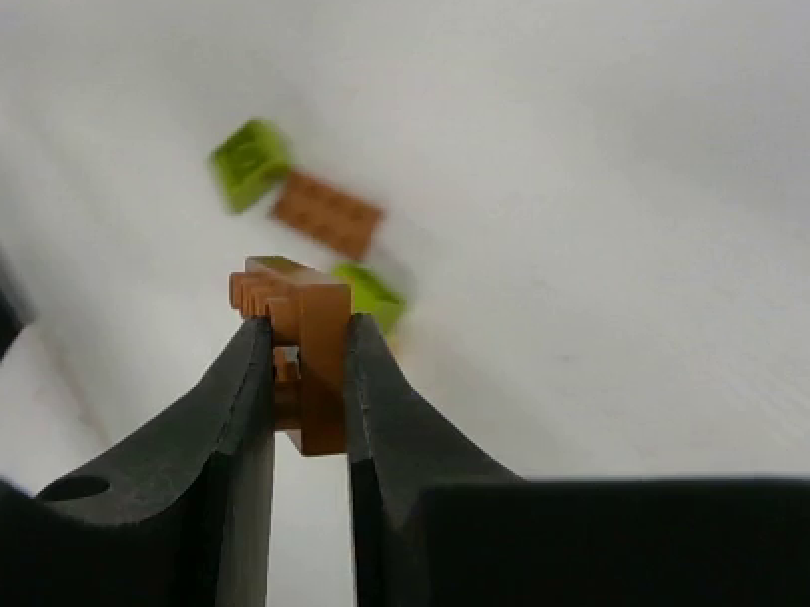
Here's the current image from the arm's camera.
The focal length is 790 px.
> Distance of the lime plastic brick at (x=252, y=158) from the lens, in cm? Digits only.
44.3
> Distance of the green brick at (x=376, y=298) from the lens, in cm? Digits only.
37.4
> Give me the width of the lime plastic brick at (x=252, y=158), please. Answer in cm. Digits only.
4.5
